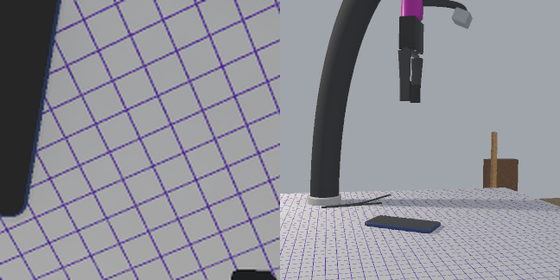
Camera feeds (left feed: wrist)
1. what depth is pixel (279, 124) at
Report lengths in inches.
From the lens, pixel (279, 124) is about 17.6 inches away.
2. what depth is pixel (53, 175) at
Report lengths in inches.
From the lens, pixel (53, 175) is about 17.4 inches away.
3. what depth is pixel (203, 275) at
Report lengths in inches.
From the lens, pixel (203, 275) is about 18.7 inches away.
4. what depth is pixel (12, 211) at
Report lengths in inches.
From the lens, pixel (12, 211) is about 17.3 inches away.
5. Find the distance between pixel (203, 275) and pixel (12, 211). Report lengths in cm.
As the crow flies, pixel (203, 275) to pixel (12, 211) is 12.0 centimetres.
